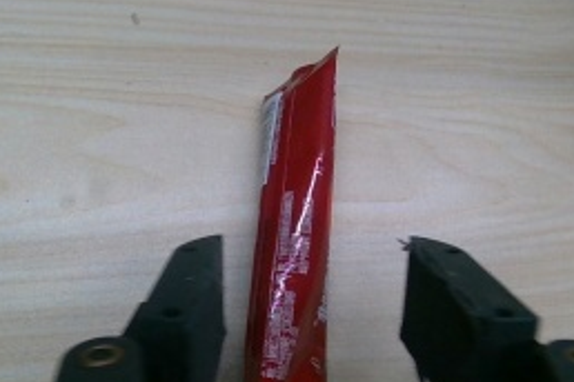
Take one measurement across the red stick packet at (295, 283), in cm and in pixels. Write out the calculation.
Actual size ≈ 1.7 cm
Endpoints: (251, 283), (323, 284)
Apparent size = sqrt((323 - 251)^2 + (284 - 283)^2) = 72 px
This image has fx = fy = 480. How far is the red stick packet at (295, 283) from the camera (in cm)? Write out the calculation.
Depth = focal length * actual size / apparent size = 480 * 1.7 / 72 = 11.3 cm
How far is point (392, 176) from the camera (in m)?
0.145
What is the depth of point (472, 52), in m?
0.173
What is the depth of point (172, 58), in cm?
15.6
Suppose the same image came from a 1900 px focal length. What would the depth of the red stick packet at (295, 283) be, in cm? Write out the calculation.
Depth = focal length * actual size / apparent size = 1900 * 1.7 / 72 = 44.9 cm
